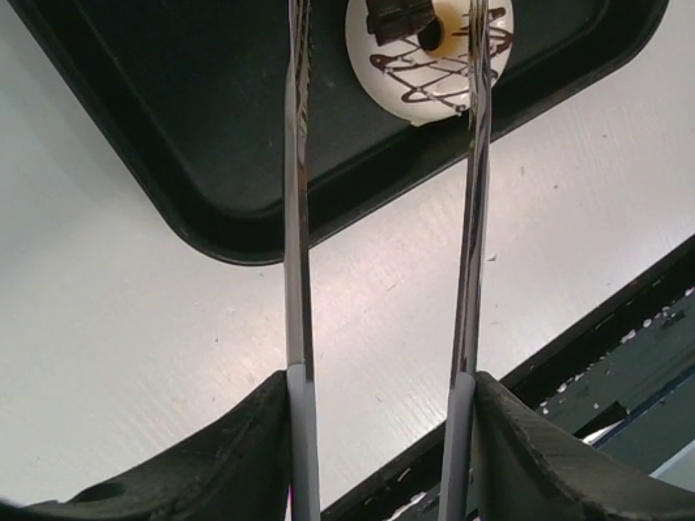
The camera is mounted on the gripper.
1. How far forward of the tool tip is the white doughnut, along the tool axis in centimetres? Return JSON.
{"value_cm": 12.9}
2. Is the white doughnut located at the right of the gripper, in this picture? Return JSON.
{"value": true}
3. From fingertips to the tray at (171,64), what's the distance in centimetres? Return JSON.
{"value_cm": 15.3}
